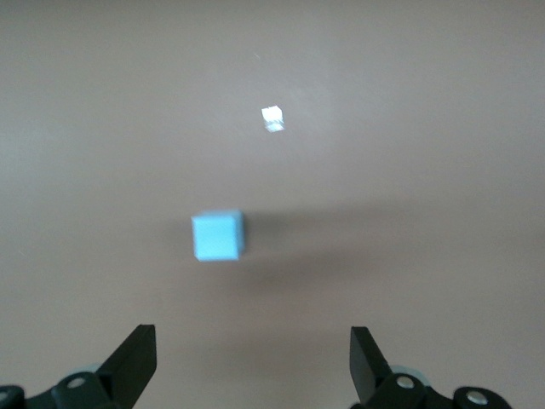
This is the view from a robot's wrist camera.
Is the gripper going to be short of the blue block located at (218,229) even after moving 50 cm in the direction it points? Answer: No.
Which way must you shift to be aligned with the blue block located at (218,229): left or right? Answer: Left.
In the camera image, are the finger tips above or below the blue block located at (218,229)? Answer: Below.
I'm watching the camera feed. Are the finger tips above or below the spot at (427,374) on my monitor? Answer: Above.
